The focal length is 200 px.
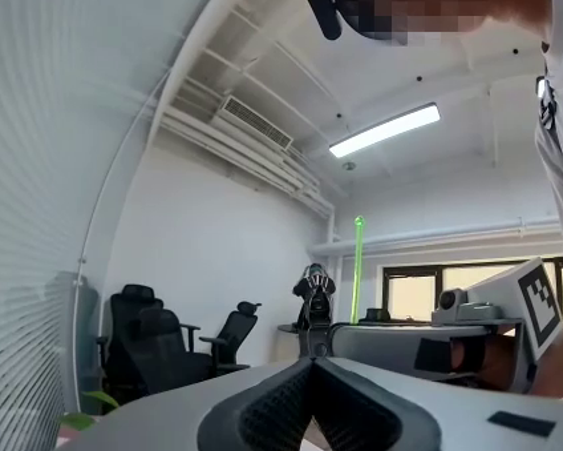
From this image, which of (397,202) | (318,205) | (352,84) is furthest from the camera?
(318,205)

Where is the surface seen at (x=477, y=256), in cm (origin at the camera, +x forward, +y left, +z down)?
(193.9, -265.2, 31.4)

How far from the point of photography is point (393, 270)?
2.860 meters

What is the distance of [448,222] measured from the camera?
2193 millimetres

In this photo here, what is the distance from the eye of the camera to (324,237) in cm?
386.9

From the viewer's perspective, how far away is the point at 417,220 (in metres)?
2.540

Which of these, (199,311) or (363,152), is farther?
(363,152)

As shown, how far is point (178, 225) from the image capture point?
2239 millimetres

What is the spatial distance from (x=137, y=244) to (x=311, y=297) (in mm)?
1928

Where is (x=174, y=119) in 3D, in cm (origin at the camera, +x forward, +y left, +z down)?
(196.8, 113.4, -113.5)

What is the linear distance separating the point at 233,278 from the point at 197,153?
168.0cm

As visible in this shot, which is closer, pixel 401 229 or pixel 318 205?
pixel 401 229

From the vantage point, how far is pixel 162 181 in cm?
220.7

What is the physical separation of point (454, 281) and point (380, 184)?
1.998 meters

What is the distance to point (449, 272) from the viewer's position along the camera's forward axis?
7.358 ft

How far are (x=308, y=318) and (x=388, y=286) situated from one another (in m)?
1.705

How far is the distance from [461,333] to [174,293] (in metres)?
2.431

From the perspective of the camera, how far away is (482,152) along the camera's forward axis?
1978 mm

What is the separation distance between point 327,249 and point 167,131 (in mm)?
2810

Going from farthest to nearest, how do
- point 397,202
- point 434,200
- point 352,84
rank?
point 397,202
point 434,200
point 352,84

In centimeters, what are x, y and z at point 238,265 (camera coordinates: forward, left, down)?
(260.2, 57.6, 51.4)

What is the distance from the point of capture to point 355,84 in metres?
1.990

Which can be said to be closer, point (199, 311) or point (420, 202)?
point (199, 311)
